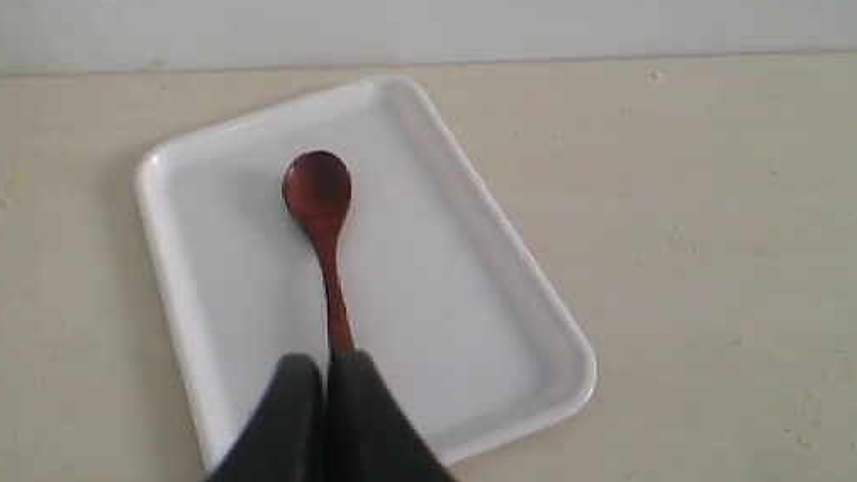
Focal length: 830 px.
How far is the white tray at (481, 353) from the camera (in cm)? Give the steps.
Actual span ≈ 20.3 cm
Opposite edges: (172, 332), (520, 241)
Apparent span = √((520 - 172)² + (332 - 241)²) = 360 px
Depth = focal length · actual span / apparent span = 830 · 20.3 / 360 = 46.8 cm
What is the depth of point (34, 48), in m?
0.60
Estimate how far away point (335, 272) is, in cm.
48.0
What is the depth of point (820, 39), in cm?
55.3
